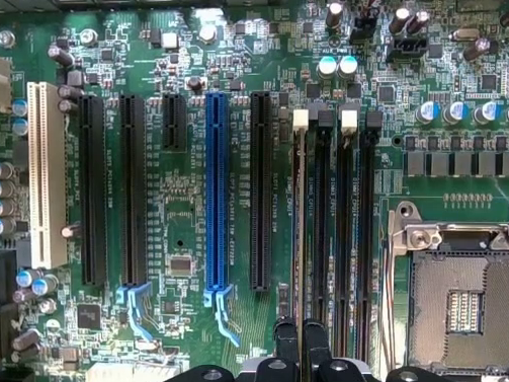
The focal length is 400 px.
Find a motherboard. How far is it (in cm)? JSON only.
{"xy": [339, 155], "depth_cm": 18.3}
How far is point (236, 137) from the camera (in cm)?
19.0
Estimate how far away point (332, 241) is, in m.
0.188
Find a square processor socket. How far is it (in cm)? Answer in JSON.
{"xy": [462, 332], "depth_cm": 18.6}
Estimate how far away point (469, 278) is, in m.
0.184
